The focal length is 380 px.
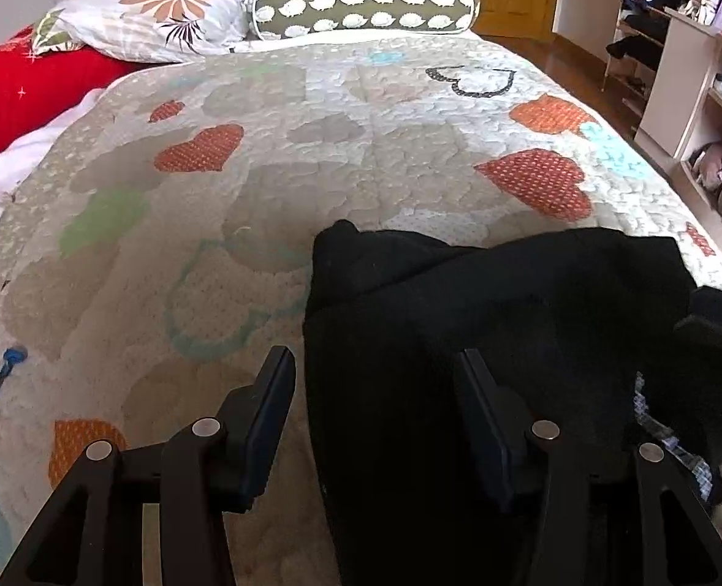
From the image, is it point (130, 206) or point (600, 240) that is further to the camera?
point (130, 206)

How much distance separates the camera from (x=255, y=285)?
0.700 feet

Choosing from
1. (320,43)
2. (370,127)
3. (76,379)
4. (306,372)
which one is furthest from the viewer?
(320,43)

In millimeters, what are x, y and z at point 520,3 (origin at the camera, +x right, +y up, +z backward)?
(1215, 2194, -2063)

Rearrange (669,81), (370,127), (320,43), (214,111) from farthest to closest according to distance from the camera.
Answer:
(669,81)
(320,43)
(214,111)
(370,127)

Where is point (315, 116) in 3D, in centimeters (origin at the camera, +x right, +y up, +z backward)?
(-4.5, 17.3, -34.2)

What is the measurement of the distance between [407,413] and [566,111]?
1.205 ft

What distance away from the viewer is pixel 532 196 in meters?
0.250

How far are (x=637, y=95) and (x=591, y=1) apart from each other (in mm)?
997

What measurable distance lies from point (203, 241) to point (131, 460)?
0.194 meters

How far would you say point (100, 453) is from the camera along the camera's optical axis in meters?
0.064

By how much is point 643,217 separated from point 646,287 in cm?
15.0

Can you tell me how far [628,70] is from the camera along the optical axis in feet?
4.867

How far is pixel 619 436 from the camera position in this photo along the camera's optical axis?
116 mm

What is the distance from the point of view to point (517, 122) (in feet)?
1.024

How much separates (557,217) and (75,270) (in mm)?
358

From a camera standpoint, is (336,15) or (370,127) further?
(336,15)

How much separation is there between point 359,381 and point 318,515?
0.063 meters

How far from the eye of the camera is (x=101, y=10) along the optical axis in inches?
15.47

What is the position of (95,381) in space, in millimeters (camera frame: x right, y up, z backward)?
(-152, -53, -175)

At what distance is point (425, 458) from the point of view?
0.121 metres

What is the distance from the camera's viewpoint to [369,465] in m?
0.123
